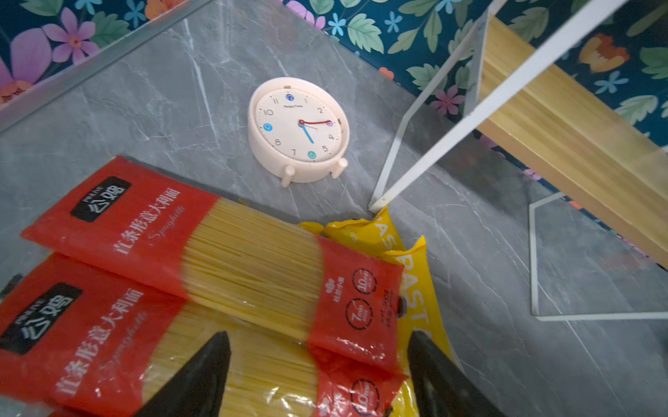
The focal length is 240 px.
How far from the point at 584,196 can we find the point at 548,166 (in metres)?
0.040

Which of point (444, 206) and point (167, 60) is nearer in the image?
point (167, 60)

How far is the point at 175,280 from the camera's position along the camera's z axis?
16.7cm

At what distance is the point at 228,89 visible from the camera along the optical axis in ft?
0.992

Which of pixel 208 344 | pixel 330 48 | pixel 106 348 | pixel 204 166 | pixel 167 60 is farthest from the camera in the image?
pixel 330 48

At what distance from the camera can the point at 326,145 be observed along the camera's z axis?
0.954 ft

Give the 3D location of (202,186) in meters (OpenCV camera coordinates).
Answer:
(-0.140, -0.022, 0.242)

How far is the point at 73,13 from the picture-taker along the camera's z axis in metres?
0.265

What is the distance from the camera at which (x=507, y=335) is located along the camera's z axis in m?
0.320

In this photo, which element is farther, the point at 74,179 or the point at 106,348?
the point at 74,179

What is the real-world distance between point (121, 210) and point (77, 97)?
0.507ft

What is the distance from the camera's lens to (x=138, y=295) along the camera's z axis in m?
0.164

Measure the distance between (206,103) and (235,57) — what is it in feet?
0.307

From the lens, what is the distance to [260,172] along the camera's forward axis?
273mm

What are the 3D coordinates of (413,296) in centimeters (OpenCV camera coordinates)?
(7.5, 7.8, 22.7)

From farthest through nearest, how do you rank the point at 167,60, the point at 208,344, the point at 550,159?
the point at 167,60, the point at 550,159, the point at 208,344

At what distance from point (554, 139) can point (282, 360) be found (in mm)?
278

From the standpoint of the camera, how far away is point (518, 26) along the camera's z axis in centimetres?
37.9

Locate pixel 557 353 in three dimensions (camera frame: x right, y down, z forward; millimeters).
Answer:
(311, 189, 342)

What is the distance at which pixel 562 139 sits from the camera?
0.711 ft

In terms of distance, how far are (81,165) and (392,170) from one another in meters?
0.357

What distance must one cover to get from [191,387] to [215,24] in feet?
1.416

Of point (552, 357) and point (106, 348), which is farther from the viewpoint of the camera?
point (552, 357)
